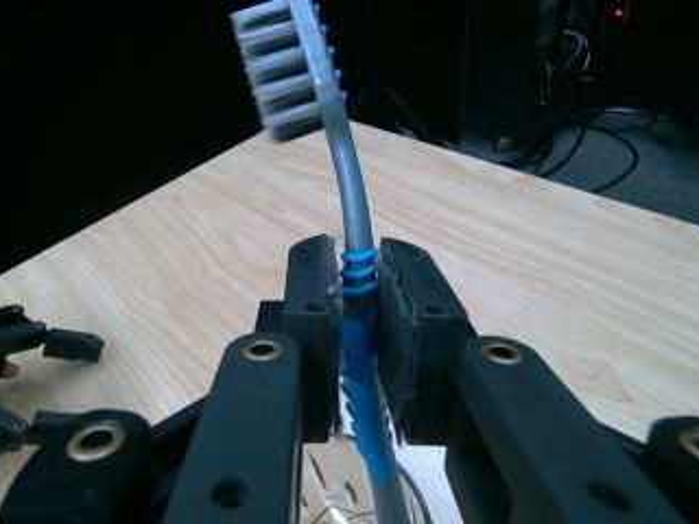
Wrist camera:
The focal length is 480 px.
### Work out which of pixel (169, 156) and pixel (682, 337) is closer to the camera.
Pixel (682, 337) is closer to the camera.

### From where this photo was taken, how far away is pixel (470, 99)? Roughly is fine.
Its depth is about 1416 mm.

### I'd like the distance from the camera to pixel (496, 330). Roughly is fine.
Looks like 329 mm.

### Can you tell me whether pixel (453, 405) or pixel (558, 265) is closer to the camera?
Pixel (453, 405) is closest.

### Determine the distance from pixel (496, 330) to pixel (682, 337). Roughly is fine.
They're about 108 mm apart.

### Say the depth of pixel (51, 223). Roughly is fine.
737 mm or so.

### how far apart pixel (169, 156) and pixel (470, 99)
Roughly is fine.
Somewhere around 942 mm.

